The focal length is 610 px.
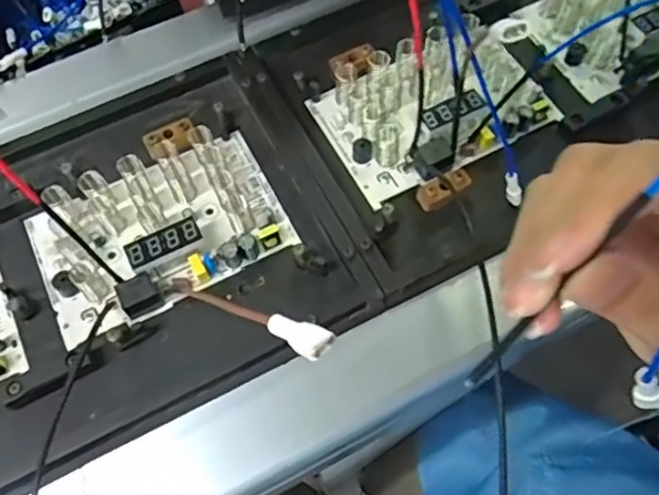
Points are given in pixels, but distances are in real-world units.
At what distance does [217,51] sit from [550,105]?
0.708 feet

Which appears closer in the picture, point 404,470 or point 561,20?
point 561,20

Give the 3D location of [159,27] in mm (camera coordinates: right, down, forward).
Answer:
(-114, -148, 412)

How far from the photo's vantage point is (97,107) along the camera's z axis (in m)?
0.391

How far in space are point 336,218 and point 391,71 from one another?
0.346ft

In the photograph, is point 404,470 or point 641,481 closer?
point 641,481

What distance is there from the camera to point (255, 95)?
0.380 m

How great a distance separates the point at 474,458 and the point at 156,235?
313mm

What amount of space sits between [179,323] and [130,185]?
0.086m

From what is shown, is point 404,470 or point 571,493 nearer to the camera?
point 571,493

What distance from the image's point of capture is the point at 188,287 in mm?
334

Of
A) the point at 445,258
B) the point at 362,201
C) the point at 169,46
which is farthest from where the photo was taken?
the point at 169,46

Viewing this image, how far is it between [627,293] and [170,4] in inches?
14.97

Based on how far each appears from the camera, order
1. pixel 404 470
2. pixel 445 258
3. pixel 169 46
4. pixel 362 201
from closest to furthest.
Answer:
pixel 445 258
pixel 362 201
pixel 169 46
pixel 404 470

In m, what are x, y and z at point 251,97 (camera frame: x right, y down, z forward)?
(-0.049, -0.094, 0.381)

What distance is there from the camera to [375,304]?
32.1 centimetres

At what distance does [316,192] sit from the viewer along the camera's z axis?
350 millimetres

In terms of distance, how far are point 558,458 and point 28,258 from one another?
389mm

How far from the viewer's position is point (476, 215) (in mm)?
345

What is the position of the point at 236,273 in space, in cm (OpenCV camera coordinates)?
(-5.2, 1.5, 34.0)

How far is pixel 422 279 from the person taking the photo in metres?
0.323

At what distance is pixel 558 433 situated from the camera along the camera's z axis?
1.511 ft

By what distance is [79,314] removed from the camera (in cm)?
33.0
